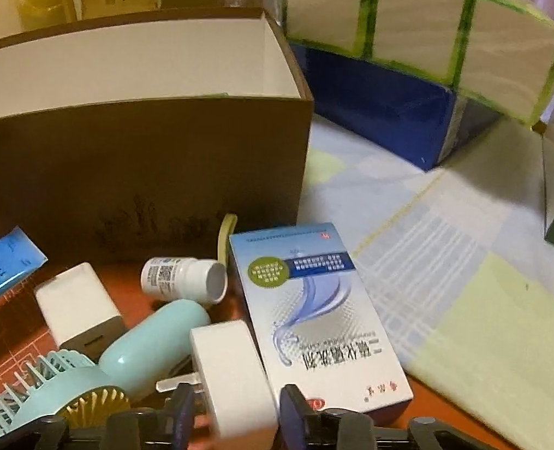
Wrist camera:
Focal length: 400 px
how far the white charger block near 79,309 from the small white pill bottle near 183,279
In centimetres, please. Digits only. 6.2
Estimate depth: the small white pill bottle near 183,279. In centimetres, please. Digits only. 22.2
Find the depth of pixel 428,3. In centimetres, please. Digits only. 28.8
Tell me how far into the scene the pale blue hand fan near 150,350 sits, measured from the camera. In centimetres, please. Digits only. 18.2
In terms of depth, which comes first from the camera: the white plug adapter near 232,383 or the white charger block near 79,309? white plug adapter
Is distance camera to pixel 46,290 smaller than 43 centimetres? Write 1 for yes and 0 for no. 1
